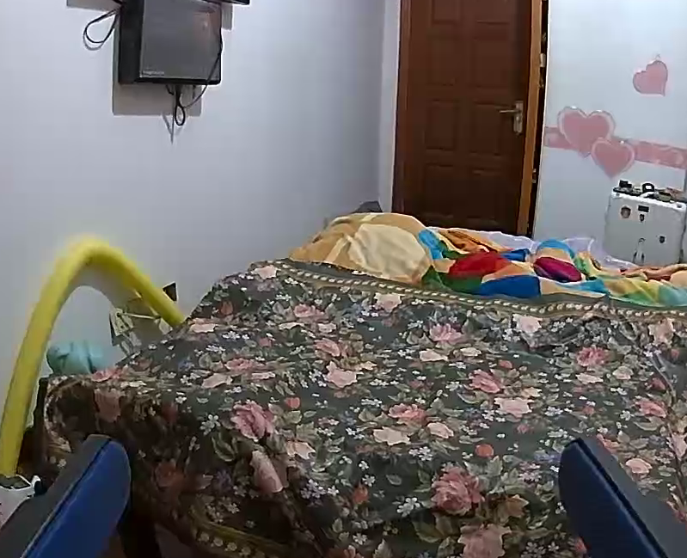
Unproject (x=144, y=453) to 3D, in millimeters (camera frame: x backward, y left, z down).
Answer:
(-643, 266, 232)

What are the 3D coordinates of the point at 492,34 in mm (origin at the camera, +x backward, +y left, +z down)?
(-2831, -885, -1463)

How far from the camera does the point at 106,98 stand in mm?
1282

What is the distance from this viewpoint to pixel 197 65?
1484 millimetres

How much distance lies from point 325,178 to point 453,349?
1.885 metres

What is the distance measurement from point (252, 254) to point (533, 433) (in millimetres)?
1637

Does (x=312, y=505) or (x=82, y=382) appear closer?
(x=312, y=505)

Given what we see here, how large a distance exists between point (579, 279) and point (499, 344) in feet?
1.670

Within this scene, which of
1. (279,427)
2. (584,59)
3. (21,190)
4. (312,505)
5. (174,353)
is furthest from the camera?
(584,59)

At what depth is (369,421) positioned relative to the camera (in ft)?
2.228

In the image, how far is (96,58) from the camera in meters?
1.217

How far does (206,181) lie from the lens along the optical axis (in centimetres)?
177.4

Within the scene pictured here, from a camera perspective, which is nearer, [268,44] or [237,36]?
[237,36]

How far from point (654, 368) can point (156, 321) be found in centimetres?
138.7

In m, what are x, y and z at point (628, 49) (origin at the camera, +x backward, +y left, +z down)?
(-2.058, -1.341, -1.091)

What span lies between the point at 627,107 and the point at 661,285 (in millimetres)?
1618

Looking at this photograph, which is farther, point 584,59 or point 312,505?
point 584,59

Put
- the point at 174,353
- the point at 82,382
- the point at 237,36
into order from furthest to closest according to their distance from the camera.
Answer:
the point at 237,36 > the point at 174,353 > the point at 82,382

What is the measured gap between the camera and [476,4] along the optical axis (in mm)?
2818

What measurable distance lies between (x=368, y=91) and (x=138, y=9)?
193.1 cm

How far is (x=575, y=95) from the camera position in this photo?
2.225 m

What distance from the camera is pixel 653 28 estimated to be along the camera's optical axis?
197.6cm

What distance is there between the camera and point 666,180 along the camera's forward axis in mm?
2142
